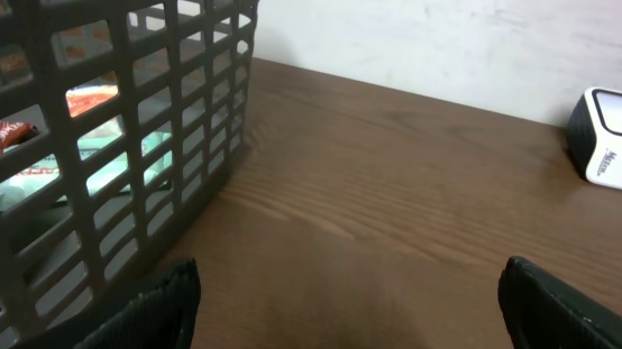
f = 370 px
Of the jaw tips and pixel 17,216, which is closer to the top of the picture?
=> Pixel 17,216 is closer to the top edge than the jaw tips.
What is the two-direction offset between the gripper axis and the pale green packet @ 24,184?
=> The sideways and vertical offset from the gripper's axis to the pale green packet @ 24,184 is 229 mm to the left and 64 mm down.
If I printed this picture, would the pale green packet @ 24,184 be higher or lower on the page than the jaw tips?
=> In the picture, the pale green packet @ 24,184 appears higher than the jaw tips.
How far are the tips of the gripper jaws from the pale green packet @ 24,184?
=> From the end effector fingertips to the pale green packet @ 24,184 it is 280 mm.
